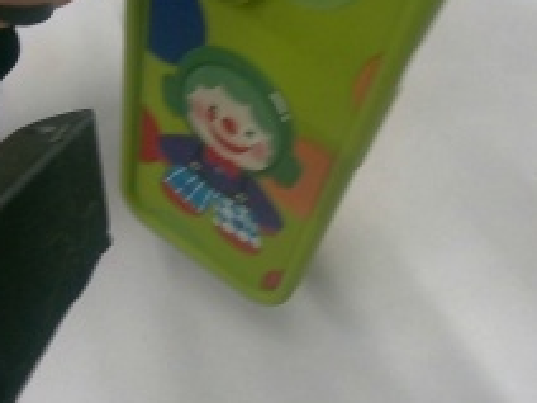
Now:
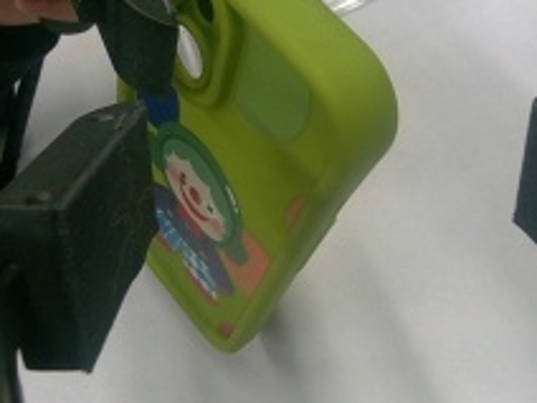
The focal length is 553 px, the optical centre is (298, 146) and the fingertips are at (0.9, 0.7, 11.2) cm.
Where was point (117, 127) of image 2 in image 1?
[56, 140]
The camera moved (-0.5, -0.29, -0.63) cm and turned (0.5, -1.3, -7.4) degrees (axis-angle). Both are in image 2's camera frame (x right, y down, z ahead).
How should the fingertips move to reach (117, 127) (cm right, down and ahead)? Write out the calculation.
Same point in image 1: (56, 140)
Lens distortion: small
With the camera's turn undone = (56, 140) rotated by (-0.5, 1.3, 7.4) degrees = (73, 115)
Shift in x = 73 - 117 = -44 px
Pixels from centre = 73 - 298 = -225 px
Depth = (focal length * move right - pixels from centre * move ahead) / shift = (553 * (-0.5) - (-225) * (-0.63)) / (-44) = (-276.5 - 141.75) / (-44) = -418.25 / (-44) = 9.5 cm
Right of the camera = (x - centre x) * depth / focal length = (117 - 298) * 9.5 / 553 = -3.1 cm
Down from the camera = (y - centre y) * depth / focal length = (127 - 146) * 9.5 / 553 = -0.3 cm
From the fingertips = (right, down, depth) - fingertips = (-3.1, -0.3, 9.5) - (0.9, 0.7, 11.2) = (-4.0, -1.0, -1.7) cm
Between the fingers? maybe
